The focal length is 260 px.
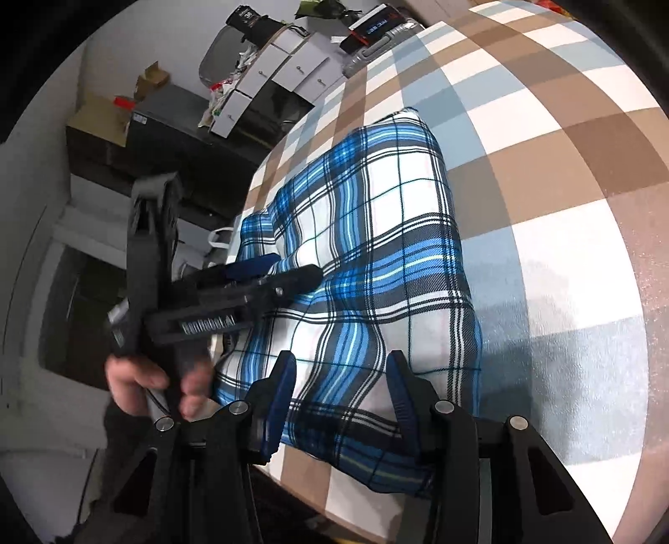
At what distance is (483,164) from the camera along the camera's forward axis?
140 millimetres

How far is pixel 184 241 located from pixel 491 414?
3.154 metres

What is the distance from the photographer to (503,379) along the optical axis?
101 millimetres

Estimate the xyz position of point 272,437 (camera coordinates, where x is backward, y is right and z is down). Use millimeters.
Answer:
(-70, -22, 46)

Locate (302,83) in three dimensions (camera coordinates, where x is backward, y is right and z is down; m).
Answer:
(-1.065, -0.219, -1.130)

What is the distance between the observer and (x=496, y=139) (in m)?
0.135

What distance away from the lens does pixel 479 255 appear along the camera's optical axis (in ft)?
0.426

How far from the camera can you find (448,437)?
0.060 m

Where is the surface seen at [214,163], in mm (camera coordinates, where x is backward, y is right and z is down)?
(-1584, -951, -948)

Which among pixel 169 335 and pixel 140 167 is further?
pixel 140 167

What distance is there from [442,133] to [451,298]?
0.508 feet

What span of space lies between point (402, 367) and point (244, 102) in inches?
64.96

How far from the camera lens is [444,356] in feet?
0.344

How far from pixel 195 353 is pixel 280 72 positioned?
1490 mm

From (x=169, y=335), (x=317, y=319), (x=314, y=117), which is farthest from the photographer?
(x=314, y=117)

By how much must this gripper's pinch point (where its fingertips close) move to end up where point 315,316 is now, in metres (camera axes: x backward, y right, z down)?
(-0.042, -0.019, -0.020)

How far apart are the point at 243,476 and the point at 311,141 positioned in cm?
45.4

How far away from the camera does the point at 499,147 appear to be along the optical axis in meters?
0.132

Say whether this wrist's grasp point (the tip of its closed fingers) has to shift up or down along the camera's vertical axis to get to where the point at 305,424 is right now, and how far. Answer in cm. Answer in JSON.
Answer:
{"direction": "down", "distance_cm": 3.9}

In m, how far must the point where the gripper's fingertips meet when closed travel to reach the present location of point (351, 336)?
0.022

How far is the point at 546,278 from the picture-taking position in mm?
97

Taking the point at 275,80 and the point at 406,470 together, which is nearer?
the point at 406,470

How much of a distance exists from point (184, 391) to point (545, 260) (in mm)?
224

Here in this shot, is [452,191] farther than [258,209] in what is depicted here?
No

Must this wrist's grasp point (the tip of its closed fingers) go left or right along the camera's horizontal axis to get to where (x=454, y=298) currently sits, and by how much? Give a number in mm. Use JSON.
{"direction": "right", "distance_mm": 51}

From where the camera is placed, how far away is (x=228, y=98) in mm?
1099

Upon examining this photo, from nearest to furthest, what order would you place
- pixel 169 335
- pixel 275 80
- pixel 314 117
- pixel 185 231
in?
pixel 169 335 < pixel 314 117 < pixel 275 80 < pixel 185 231
